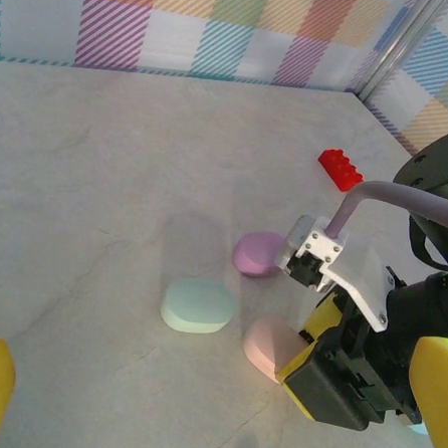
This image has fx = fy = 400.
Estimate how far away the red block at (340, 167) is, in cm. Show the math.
True size ≈ 3.4 cm
Edge pixels: (330, 176), (349, 161)
Apparent size = √((349 - 330)² + (176 - 161)²) = 24 px
Depth = focal length × true size / apparent size = 400 × 3.4 / 24 = 56.7 cm
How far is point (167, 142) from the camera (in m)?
0.468
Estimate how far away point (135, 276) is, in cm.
33.4
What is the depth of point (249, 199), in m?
0.456
